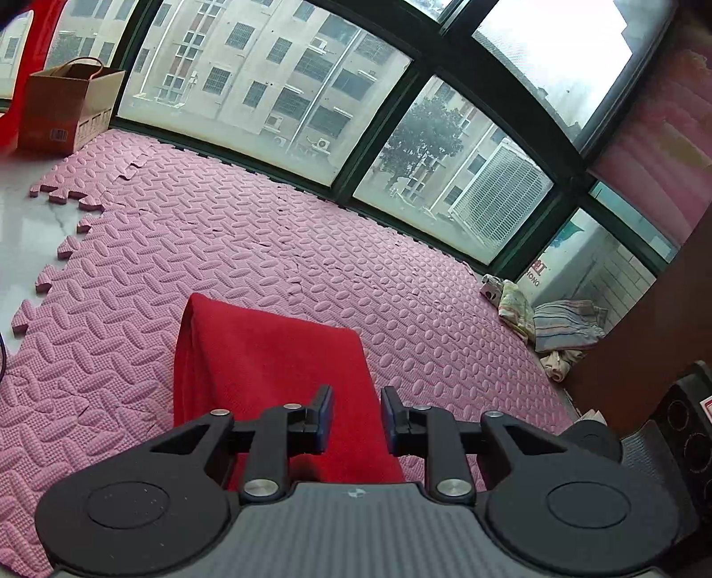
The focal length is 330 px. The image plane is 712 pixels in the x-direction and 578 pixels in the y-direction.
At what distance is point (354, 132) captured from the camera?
680 mm

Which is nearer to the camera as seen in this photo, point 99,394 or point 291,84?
point 99,394

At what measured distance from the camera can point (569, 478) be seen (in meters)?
0.054

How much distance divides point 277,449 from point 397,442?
4.1cm

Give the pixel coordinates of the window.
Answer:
(312, 89)

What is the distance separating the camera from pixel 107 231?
0.299 meters

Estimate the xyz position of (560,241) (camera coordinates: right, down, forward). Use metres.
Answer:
(0.803, -0.286, 1.114)

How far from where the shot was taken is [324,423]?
109 millimetres

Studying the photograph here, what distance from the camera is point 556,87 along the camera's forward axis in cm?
62.1

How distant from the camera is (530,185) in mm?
871

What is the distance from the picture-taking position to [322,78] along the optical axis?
0.572 m

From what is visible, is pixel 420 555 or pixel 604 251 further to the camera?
pixel 604 251

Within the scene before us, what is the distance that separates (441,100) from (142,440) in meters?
0.831

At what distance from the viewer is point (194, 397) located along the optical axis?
0.639ft

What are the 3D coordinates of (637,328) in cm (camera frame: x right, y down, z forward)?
(62.8, 3.3, 54.9)

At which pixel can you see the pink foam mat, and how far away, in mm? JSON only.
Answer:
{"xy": [223, 231], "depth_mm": 428}

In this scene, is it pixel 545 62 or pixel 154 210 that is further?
pixel 545 62

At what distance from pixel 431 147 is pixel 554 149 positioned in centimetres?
38.2

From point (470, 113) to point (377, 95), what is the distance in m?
0.246
